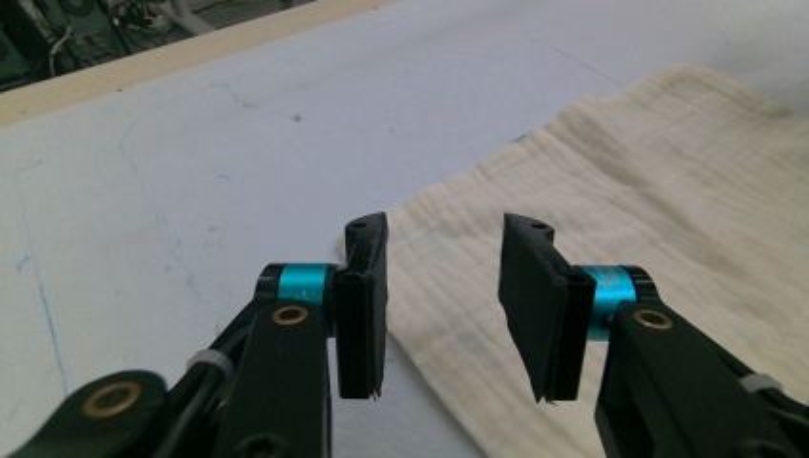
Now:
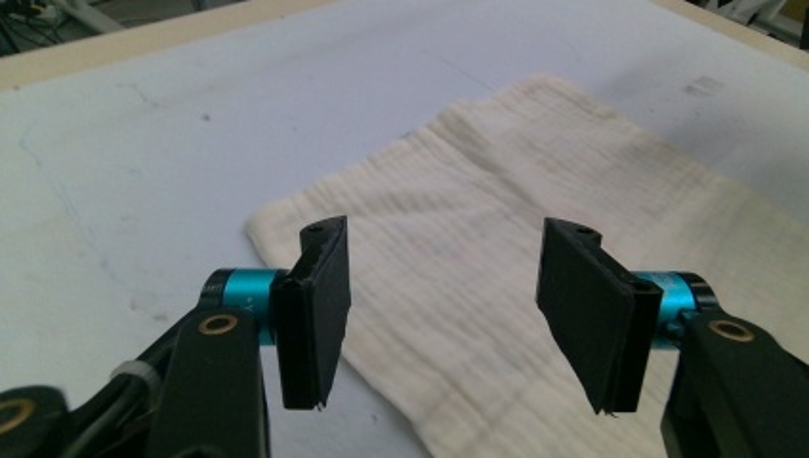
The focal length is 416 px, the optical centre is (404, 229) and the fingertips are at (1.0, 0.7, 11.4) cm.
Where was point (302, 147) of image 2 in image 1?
[401, 153]
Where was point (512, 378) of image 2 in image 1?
out of view
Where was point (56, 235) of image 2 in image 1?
[145, 246]
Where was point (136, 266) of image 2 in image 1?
[221, 284]
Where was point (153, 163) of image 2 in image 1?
[242, 168]
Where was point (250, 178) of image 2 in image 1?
[343, 187]
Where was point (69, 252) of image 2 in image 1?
[157, 266]
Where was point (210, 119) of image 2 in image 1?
[301, 120]
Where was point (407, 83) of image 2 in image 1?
[518, 78]
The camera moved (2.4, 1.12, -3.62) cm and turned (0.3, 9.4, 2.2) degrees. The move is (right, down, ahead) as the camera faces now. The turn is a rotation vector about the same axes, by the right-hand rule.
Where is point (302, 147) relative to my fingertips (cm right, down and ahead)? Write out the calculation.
Match in image 1: (401, 153)
Lens distortion: small
Corrected for the turn = (401, 153) rotated by (-0.3, -9.4, -2.2) degrees = (329, 156)
Shift in x = 329 - 302 = 27 px
Pixels from centre = 329 - 404 = -75 px
Depth = (focal length * move right - pixels from centre * move ahead) / shift = (416 * 2.4 - (-75) * (-3.62)) / 27 = (998.4 - 271.5) / 27 = 726.9 / 27 = 26.9 cm
Right of the camera = (x - centre x) * depth / focal length = (302 - 404) * 26.9 / 416 = -6.6 cm
Down from the camera = (y - centre y) * depth / focal length = (147 - 229) * 26.9 / 416 = -5.3 cm
From the fingertips = (right, down, depth) - fingertips = (-6.6, -5.3, 26.9) - (1.0, 0.7, 11.4) = (-7.6, -6.0, 15.5) cm
Would closing now pinch that exact spot? no
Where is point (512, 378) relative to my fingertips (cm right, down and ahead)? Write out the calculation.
Match in image 1: out of view, so can't triangulate
Estimated depth: about 18.9 cm
Right of the camera = (x - centre x) * depth / focal length = (512 - 404) * 18.9 / 416 = 4.9 cm
Down from the camera = (y - centre y) * depth / focal length = (378 - 229) * 18.9 / 416 = 6.8 cm
From the fingertips = (right, down, depth) - fingertips = (4.9, 6.8, 18.9) - (1.0, 0.7, 11.4) = (3.9, 6.1, 7.5) cm
Would closing now pinch that exact spot? no
